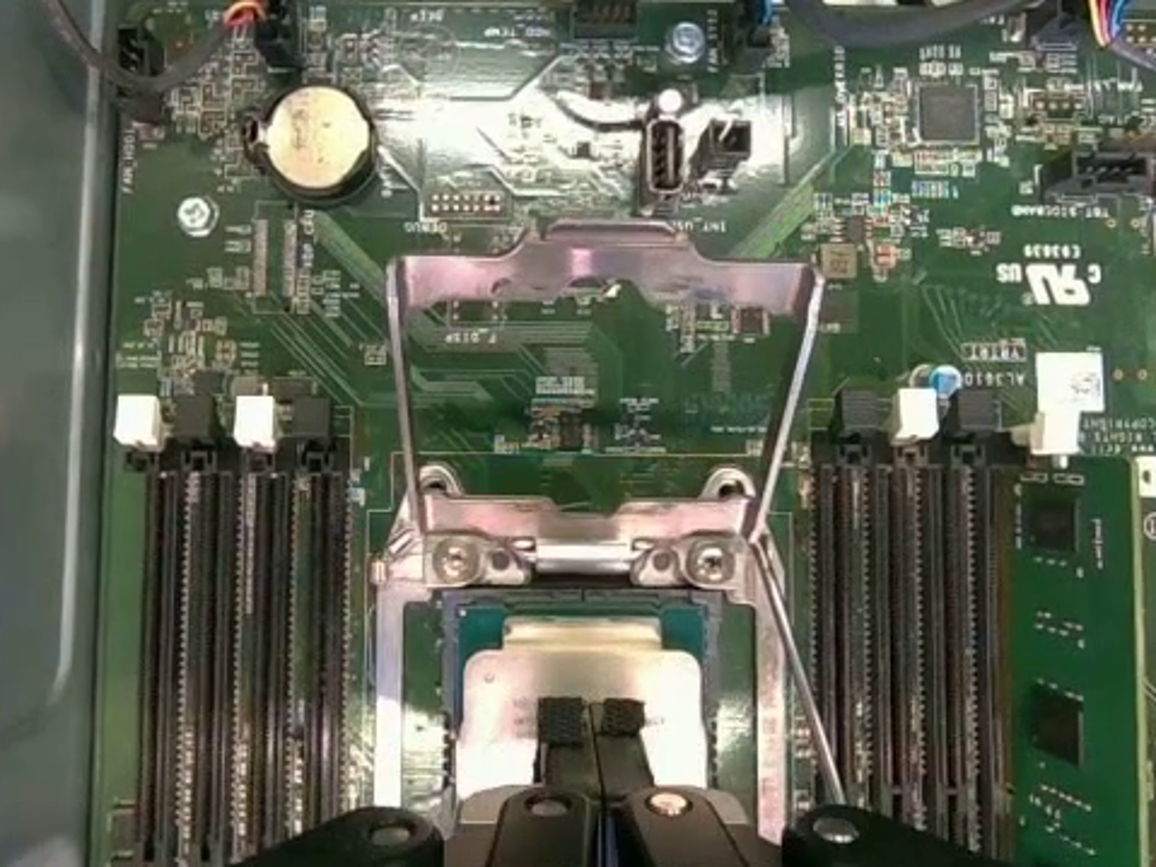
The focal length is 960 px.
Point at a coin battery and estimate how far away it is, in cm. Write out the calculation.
Location: (314, 141)
Endpoints: (278, 94), (354, 195)
Size in the image = √((354 - 278)² + (195 - 94)²) = 126 px
True size ≈ 2.3 cm
Depth = focal length × true size / size in the image = 960 × 2.3 / 126 = 17.5 cm
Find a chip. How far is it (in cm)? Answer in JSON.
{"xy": [580, 655], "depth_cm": 17.0}
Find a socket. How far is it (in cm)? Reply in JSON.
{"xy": [580, 556], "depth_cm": 17.4}
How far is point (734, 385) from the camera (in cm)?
18.2
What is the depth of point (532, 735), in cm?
16.4
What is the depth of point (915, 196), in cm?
18.6
